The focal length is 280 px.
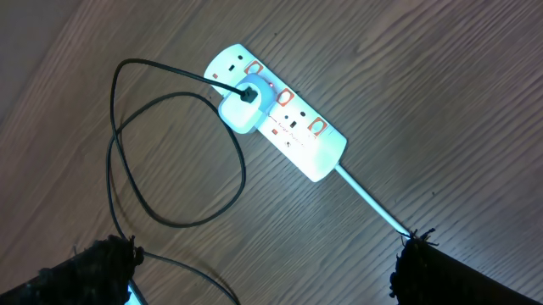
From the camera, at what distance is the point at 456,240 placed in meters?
0.324

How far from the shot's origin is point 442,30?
31.5 centimetres

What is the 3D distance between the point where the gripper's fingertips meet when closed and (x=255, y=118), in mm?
237

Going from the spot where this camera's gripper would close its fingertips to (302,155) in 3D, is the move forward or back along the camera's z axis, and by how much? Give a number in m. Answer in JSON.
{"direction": "forward", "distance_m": 0.242}

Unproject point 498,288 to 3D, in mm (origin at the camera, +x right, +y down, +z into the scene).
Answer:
(52, 31, 62)

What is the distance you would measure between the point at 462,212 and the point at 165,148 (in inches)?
15.82

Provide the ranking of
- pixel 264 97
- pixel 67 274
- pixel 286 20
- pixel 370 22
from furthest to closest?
pixel 286 20 → pixel 370 22 → pixel 264 97 → pixel 67 274

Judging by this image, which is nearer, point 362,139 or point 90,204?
point 362,139

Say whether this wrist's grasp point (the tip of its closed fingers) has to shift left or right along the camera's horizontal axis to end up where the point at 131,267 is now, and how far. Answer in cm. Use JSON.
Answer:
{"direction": "left", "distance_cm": 4.7}

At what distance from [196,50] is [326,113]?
0.670 ft

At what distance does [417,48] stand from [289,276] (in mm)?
333

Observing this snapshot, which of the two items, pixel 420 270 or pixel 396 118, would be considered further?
pixel 396 118

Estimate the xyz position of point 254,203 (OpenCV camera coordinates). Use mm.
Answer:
(-21, 73, 383)

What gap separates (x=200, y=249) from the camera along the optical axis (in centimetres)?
40.8

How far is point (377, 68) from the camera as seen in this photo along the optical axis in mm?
335

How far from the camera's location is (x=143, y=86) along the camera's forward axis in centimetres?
41.6

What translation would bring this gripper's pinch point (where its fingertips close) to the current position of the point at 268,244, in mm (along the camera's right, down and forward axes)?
(0, 95, 287)

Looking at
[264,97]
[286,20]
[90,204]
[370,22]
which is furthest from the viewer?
[90,204]

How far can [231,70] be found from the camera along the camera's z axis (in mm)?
354

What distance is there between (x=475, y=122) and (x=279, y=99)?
22.8 centimetres

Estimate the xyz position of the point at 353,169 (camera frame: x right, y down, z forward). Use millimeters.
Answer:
(107, 24, 348)

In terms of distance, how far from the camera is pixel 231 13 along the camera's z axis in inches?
14.78

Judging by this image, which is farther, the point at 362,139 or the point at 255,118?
the point at 362,139

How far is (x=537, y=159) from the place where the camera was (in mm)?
300

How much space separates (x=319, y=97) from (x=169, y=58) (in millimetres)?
226

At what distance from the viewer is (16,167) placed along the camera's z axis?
48.9 cm

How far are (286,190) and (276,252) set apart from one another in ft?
0.290
